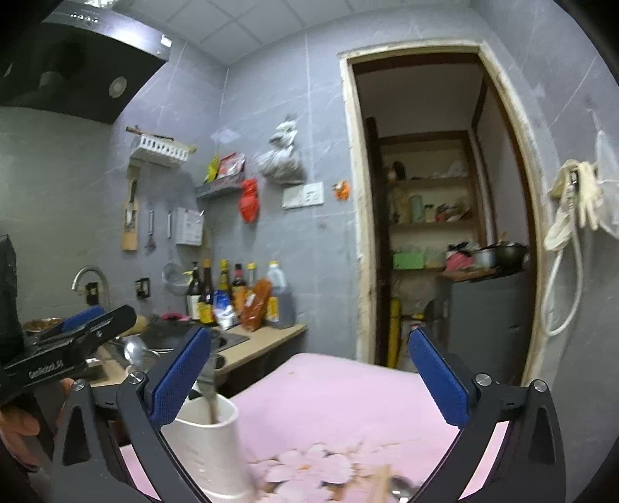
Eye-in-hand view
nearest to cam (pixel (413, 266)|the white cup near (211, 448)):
white cup near (211, 448)
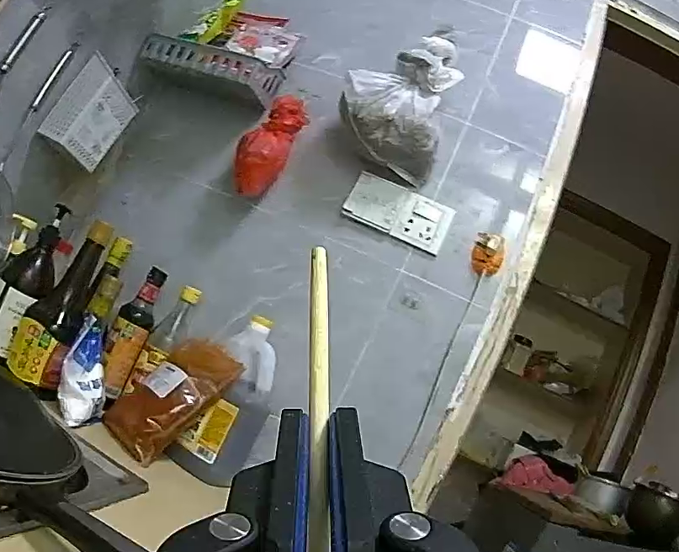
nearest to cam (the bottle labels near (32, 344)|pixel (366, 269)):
bottle labels near (32, 344)
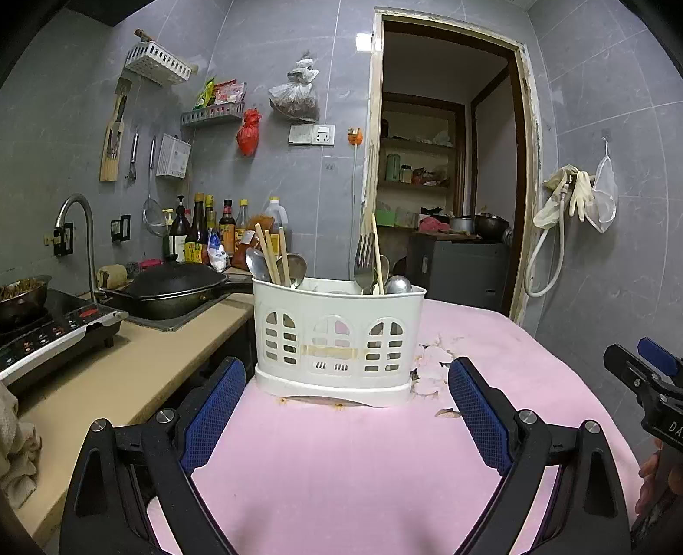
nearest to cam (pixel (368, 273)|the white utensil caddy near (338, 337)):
white utensil caddy near (338, 337)
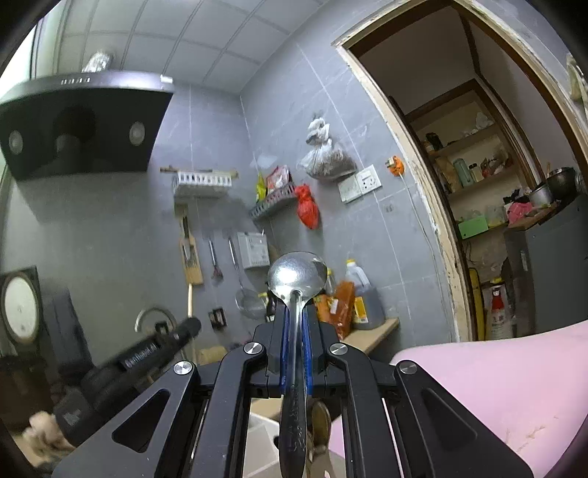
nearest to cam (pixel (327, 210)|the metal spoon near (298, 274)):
metal spoon near (298, 274)
